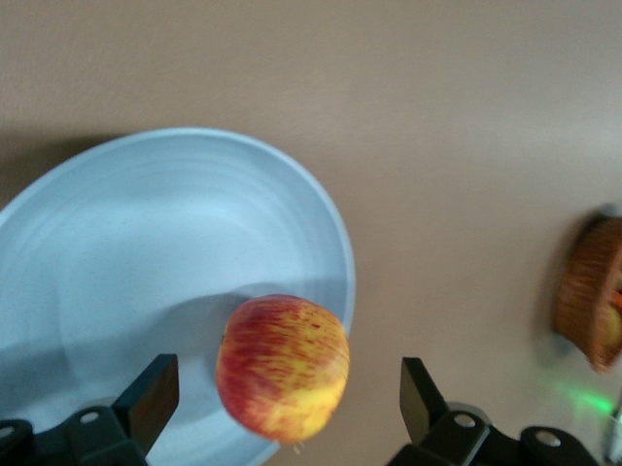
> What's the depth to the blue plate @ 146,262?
0.190m.
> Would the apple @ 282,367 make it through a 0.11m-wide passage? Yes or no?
Yes.
